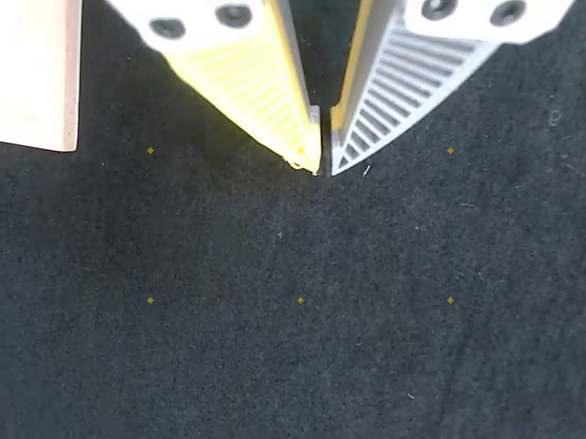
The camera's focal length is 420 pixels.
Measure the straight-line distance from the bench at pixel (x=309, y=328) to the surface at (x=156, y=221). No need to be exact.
~8cm
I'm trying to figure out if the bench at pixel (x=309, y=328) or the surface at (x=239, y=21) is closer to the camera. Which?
the surface at (x=239, y=21)
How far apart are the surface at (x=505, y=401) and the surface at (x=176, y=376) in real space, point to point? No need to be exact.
~14cm
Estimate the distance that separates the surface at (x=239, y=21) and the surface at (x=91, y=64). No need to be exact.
~11cm
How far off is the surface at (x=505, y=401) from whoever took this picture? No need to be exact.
~17cm
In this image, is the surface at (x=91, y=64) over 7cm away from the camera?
yes
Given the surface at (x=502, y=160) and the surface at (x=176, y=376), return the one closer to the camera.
the surface at (x=502, y=160)
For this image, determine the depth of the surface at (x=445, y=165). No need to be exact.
~15cm
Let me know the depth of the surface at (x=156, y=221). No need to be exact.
~17cm
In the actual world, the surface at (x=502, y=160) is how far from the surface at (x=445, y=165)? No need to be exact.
~2cm
